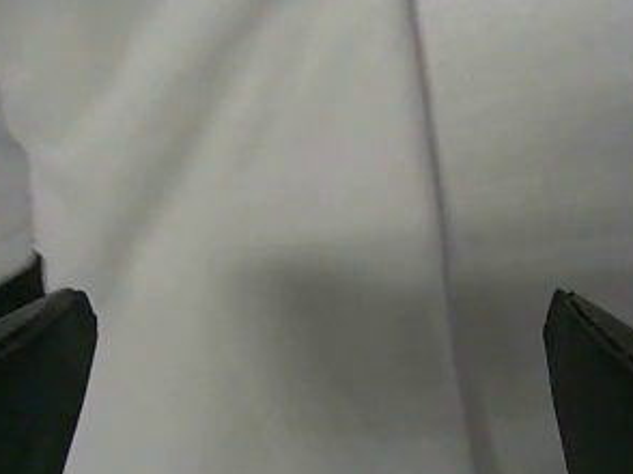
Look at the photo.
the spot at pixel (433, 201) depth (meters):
0.189
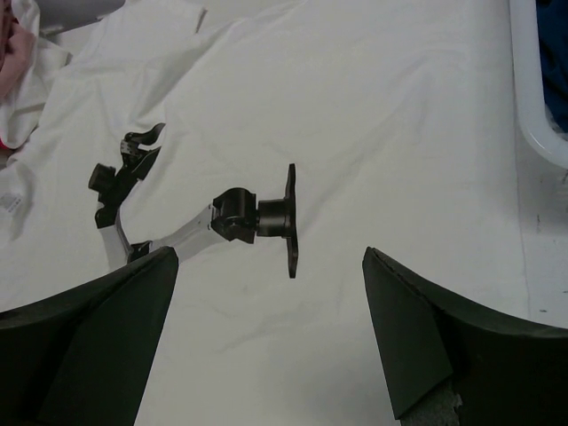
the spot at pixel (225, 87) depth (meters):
0.416
